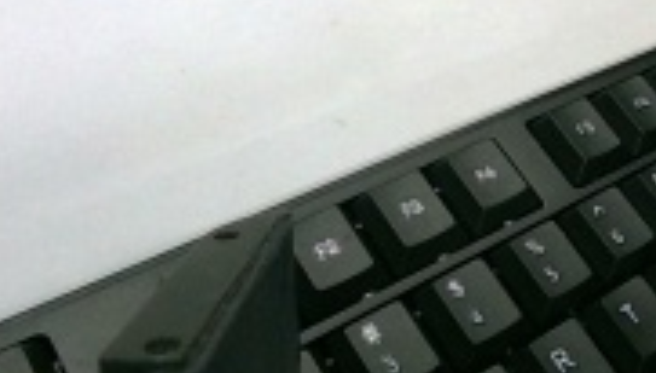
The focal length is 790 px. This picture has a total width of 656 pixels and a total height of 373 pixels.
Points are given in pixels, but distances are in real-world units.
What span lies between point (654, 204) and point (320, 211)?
72mm

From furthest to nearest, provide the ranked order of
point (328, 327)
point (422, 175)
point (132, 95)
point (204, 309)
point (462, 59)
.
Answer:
point (462, 59) → point (132, 95) → point (422, 175) → point (328, 327) → point (204, 309)

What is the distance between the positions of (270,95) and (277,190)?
1.05 inches

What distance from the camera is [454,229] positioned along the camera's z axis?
5.89 inches

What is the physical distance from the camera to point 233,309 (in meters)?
0.08

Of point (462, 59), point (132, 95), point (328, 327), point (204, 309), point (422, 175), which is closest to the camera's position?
point (204, 309)

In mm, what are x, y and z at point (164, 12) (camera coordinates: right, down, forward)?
(-38, -42, 200)

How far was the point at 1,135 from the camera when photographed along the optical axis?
0.570 ft

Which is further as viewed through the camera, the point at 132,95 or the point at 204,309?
the point at 132,95

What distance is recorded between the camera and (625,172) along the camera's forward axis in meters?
0.17

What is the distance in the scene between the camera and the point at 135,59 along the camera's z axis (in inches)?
7.51

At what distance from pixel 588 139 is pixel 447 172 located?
0.113 feet

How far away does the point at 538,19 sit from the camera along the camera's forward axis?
0.723ft

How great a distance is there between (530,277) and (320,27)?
9.2cm

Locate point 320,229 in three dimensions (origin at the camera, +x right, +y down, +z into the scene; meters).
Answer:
(-0.001, 0.008, 0.145)

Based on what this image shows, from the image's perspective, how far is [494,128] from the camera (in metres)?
0.17

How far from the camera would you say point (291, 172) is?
0.18m

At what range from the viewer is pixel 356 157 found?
7.21 inches

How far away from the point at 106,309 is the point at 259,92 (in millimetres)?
74

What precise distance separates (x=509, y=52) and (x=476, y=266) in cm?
8.6

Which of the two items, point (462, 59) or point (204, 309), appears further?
point (462, 59)

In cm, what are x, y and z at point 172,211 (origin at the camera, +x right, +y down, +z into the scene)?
(-3.1, 0.5, 16.9)

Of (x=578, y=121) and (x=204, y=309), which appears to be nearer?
(x=204, y=309)
